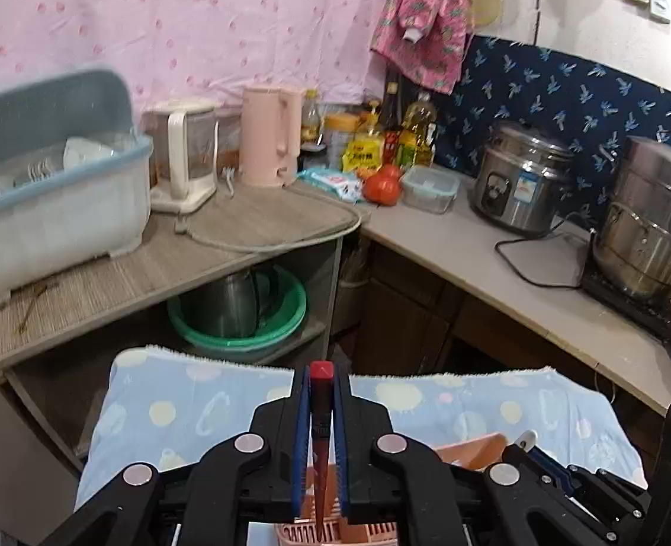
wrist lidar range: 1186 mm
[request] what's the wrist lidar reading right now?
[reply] The wrist lidar reads 1186 mm.
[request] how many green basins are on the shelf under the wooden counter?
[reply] just one
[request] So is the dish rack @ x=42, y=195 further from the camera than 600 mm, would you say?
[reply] No.
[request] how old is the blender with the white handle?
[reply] Can't tell the blender's age from a photo.
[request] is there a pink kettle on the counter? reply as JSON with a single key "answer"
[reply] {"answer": "yes"}
